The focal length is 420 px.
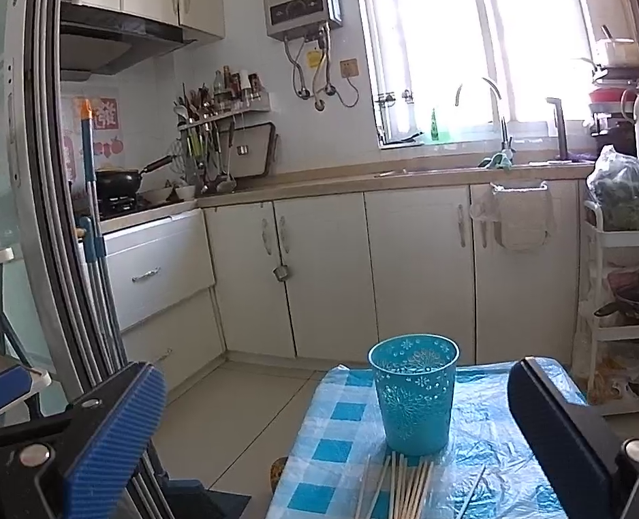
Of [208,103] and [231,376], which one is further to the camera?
[208,103]

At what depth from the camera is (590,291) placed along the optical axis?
1.130m

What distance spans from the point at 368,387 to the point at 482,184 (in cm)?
81.1

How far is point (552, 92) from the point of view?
5.257ft

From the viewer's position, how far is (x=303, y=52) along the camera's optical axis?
1.924 meters

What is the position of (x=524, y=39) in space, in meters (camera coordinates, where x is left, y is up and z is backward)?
(-0.952, 1.027, -1.598)

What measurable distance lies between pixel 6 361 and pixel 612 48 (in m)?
1.989

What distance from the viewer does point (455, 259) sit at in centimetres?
137.2

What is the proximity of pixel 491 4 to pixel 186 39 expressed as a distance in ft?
4.874

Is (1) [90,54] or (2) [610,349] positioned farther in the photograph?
(1) [90,54]

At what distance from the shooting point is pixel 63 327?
529 millimetres

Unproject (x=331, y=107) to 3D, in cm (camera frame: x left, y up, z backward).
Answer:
(-5.5, 74.6, -196.5)

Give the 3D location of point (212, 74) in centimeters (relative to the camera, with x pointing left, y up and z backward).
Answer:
(60.9, 103.0, -213.7)

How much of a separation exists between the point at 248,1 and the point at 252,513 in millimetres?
2337

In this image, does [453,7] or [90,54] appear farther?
[453,7]

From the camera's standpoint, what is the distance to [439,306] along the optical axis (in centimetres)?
144.0

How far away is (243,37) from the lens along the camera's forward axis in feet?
6.676

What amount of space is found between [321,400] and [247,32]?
78.23 inches

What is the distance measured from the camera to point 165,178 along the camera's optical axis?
88.19 inches

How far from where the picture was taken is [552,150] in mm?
1599

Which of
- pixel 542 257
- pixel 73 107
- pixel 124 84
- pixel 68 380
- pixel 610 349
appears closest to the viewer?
pixel 68 380

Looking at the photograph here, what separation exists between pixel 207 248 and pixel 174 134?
0.858 metres

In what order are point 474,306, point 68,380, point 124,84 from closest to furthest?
point 68,380, point 474,306, point 124,84
